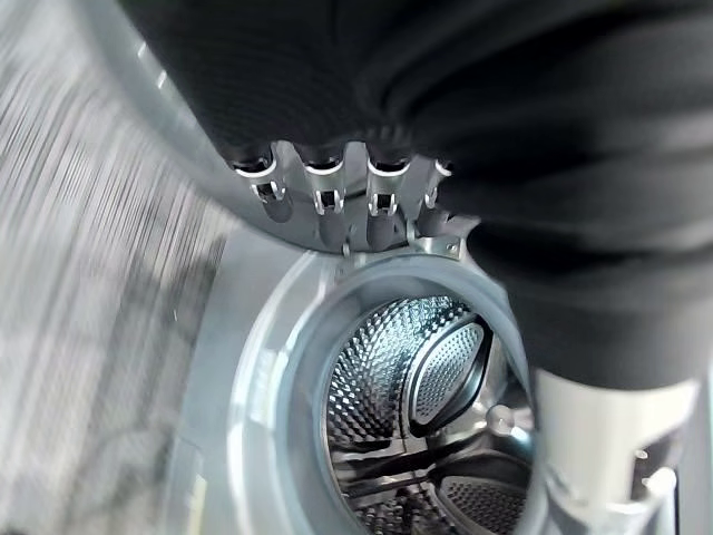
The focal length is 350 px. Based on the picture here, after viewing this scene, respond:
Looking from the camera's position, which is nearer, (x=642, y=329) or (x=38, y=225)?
(x=642, y=329)

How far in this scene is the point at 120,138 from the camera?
21.01 inches

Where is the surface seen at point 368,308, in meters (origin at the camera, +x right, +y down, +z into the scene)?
(0.004, 0.025, 0.429)

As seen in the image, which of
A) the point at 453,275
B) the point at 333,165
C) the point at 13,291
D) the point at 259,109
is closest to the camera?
the point at 259,109

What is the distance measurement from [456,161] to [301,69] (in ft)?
0.11

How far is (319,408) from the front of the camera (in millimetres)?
451

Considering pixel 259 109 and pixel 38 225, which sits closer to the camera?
pixel 259 109

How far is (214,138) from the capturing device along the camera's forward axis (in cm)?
8.7

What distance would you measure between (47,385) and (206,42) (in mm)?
583

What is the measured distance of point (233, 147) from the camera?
0.297 ft

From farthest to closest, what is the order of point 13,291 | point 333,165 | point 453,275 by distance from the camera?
point 13,291
point 453,275
point 333,165

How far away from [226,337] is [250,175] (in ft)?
1.35

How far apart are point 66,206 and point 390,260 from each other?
0.46 m

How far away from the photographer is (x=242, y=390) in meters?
0.45

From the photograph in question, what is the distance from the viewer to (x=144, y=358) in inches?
21.53

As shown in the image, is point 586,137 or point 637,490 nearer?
point 586,137

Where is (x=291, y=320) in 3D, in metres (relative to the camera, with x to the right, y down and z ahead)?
(-0.097, 0.043, 0.454)

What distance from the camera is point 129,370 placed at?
531 mm

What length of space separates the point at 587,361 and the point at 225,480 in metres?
0.48

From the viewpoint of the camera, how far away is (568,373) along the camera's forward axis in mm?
70

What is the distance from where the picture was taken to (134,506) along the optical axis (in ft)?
1.72

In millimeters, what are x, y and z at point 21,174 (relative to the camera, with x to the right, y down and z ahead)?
(-444, -147, 443)

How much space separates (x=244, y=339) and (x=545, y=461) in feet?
1.42
